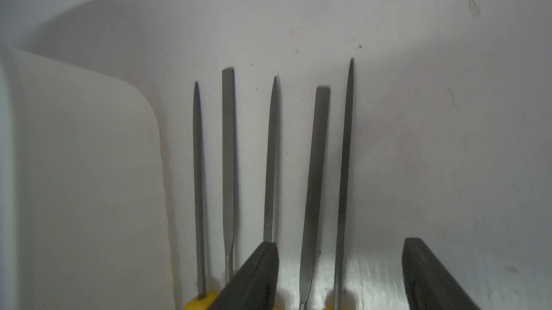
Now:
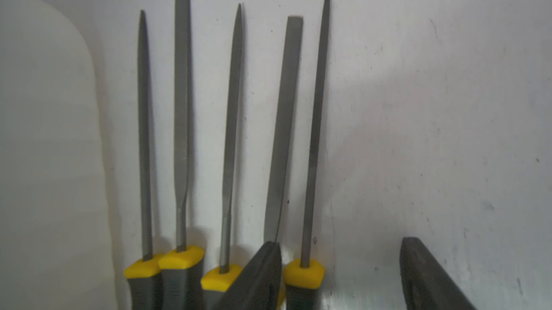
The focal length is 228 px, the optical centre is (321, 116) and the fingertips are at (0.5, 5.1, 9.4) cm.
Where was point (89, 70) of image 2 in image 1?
[155, 134]
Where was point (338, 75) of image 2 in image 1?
[362, 139]
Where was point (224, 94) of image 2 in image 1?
[263, 154]
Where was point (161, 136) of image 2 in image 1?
[211, 189]
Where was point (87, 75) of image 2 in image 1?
[153, 140]
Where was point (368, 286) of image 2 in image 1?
out of view
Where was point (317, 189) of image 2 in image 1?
[346, 242]
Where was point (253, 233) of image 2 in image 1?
[289, 278]
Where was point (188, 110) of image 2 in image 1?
[234, 168]
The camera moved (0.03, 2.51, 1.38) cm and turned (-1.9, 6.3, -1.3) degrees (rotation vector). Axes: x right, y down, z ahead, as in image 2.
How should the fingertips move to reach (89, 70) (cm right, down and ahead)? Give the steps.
Same point in image 1: (155, 134)
Lens distortion: small
Corrected for the turn = (155, 134) rotated by (1.9, -6.3, 1.3) degrees = (113, 123)
Parallax in y = 123 - 70 = 53 px
Pixels from centre = 123 - 116 = 7 px
Depth = (focal length * move down - pixels from centre * move ahead) / parallax = (228 * 2.51 - 7 * 1.38) / 53 = (572.28 - 9.66) / 53 = 562.62 / 53 = 10.6 cm
Right of the camera = (x - centre x) * depth / focal length = (89 - 321) * 10.6 / 228 = -10.8 cm
Down from the camera = (y - centre y) * depth / focal length = (70 - 116) * 10.6 / 228 = -2.1 cm
From the fingertips = (right, down, depth) - fingertips = (-10.8, -2.1, 10.6) - (0.5, 5.1, 9.4) = (-11.3, -7.2, 1.2) cm
Between the fingers? no
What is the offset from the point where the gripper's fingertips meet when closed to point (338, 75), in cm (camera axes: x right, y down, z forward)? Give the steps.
Same point in image 1: (362, 139)
Lens distortion: small
Corrected for the turn = (362, 139) rotated by (1.9, -6.3, 1.3) degrees = (336, 132)
Parallax in y = 132 - 75 = 57 px
Pixels from centre = 132 - 116 = 16 px
Depth = (focal length * move down - pixels from centre * move ahead) / parallax = (228 * 2.51 - 16 * 1.38) / 57 = (572.28 - 22.08) / 57 = 550.2 / 57 = 9.7 cm
Right of the camera = (x - centre x) * depth / focal length = (338 - 321) * 9.7 / 228 = 0.7 cm
Down from the camera = (y - centre y) * depth / focal length = (75 - 116) * 9.7 / 228 = -1.7 cm
From the fingertips = (right, down, depth) - fingertips = (0.7, -1.7, 9.7) - (0.5, 5.1, 9.4) = (0.2, -6.8, 0.3) cm
Between the fingers? no
